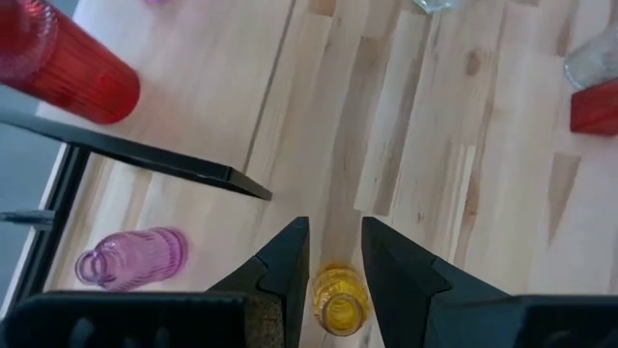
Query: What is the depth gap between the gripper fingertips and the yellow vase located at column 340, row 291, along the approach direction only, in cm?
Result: approx. 13.6 cm
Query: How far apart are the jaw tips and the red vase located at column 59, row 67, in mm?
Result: approx. 213 mm
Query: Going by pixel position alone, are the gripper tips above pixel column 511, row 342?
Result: yes
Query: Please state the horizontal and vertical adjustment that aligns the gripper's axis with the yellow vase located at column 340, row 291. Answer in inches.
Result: 0.6 in right, 5.5 in down
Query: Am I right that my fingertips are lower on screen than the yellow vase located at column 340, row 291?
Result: no
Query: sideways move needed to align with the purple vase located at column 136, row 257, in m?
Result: 0.186 m left
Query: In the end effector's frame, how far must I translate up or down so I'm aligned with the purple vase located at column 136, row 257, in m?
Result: 0.128 m down
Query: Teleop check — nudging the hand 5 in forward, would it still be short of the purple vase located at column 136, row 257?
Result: yes
